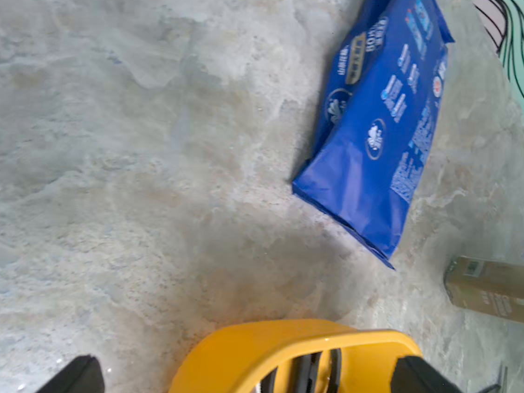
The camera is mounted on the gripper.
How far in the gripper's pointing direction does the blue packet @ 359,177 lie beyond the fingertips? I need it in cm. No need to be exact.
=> 14 centimetres
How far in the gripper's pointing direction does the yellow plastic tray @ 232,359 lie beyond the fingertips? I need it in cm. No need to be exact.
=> 3 centimetres
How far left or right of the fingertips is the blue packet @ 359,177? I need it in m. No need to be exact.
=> 0.08 metres right
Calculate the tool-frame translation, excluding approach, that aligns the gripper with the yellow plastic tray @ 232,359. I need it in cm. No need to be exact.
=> 1 centimetre left, then 4 centimetres down
